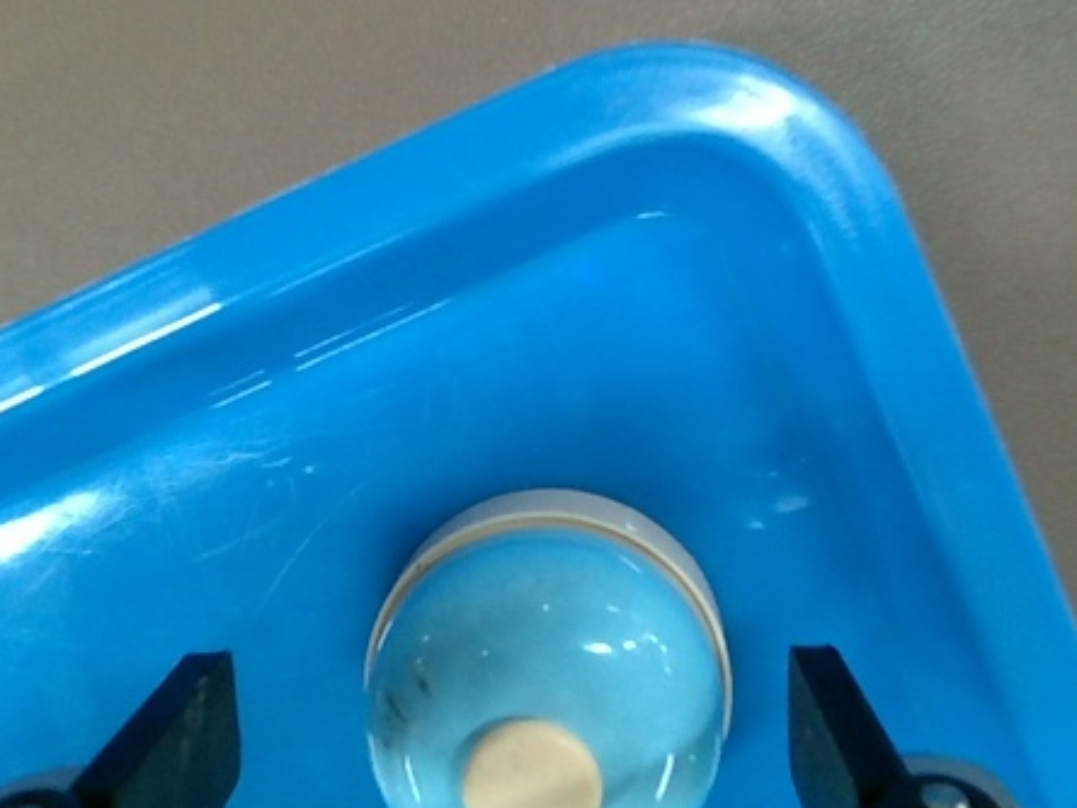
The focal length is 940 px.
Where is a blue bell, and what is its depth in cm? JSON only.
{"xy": [549, 673], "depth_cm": 13.8}
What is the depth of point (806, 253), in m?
0.137
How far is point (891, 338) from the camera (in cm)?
13.4
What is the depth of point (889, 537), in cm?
15.4
